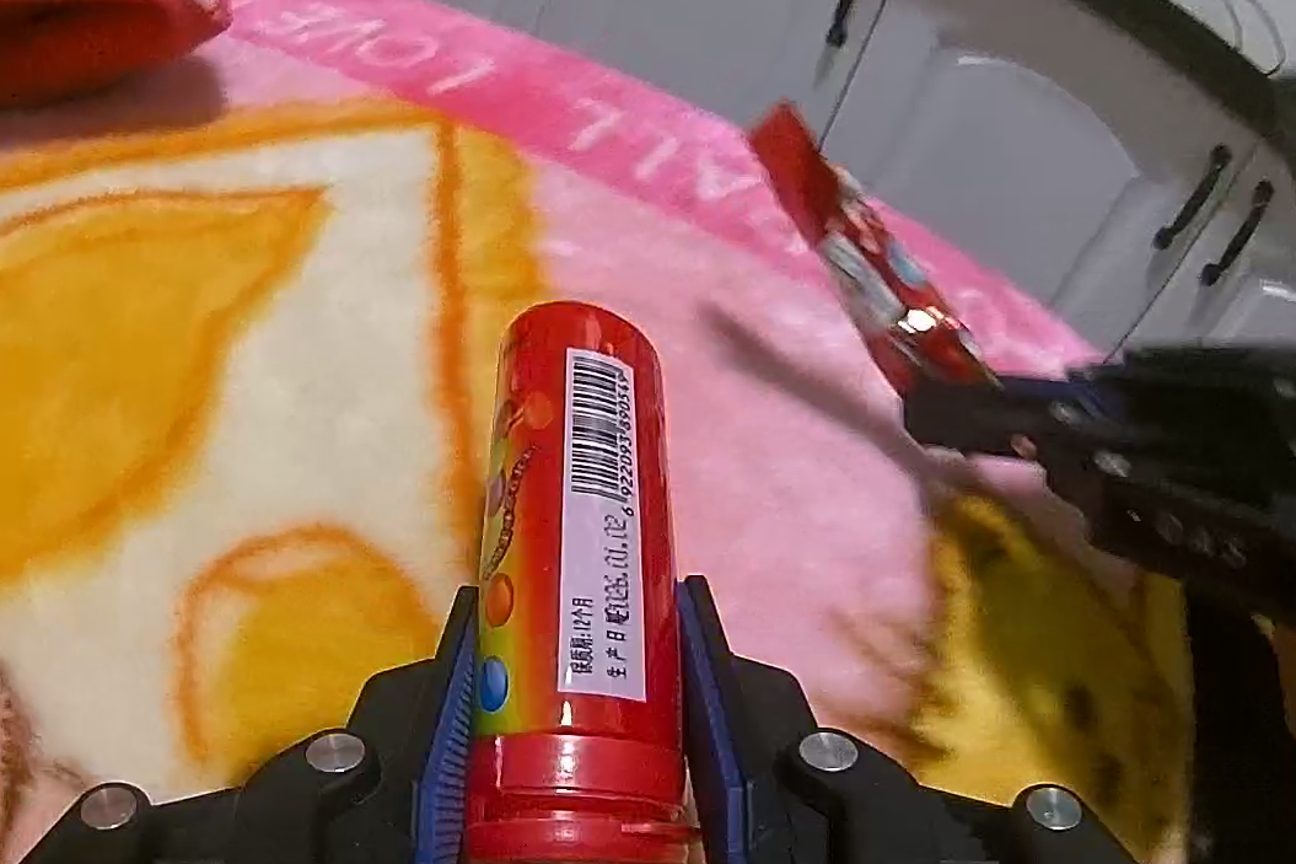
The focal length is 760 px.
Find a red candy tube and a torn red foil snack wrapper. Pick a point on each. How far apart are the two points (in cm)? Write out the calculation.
Red candy tube: at (575, 746), depth ≈ 8.4 cm
Torn red foil snack wrapper: at (903, 318), depth ≈ 18.2 cm
Offset across the image ≈ 10.8 cm
Depth offset = 18.2 − 8.4 = 9.8 cm
Total distance = √(offset across the image² + depth offset²) = √(10.8² + 9.8²) = 14.6 cm
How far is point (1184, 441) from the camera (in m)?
0.12
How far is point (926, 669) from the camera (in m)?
0.16
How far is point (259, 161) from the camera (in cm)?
22.6
